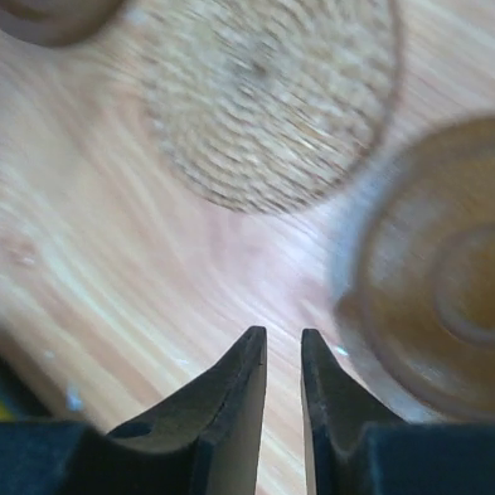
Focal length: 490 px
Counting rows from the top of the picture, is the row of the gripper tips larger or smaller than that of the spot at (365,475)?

smaller

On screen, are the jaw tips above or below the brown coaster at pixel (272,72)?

below

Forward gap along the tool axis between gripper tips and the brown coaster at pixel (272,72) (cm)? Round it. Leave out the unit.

9

